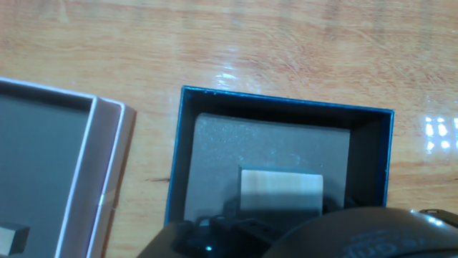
Looking at the small pale cube at 13,231 and the pale wooden block at 274,190, the one further back is the small pale cube.
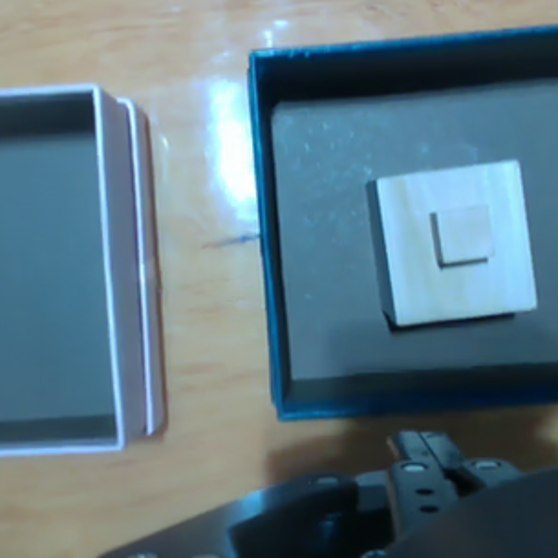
Looking at the black box at 370,110 and the pale wooden block at 456,271, the one further back is the black box.
